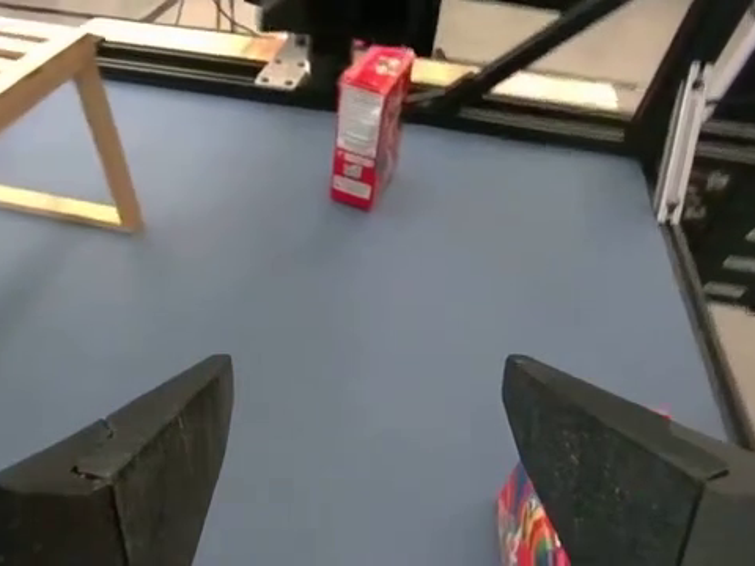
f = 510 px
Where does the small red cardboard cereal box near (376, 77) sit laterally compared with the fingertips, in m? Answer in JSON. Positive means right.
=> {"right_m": 0.031}
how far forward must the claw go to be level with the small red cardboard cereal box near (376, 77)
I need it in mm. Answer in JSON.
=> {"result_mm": 340}
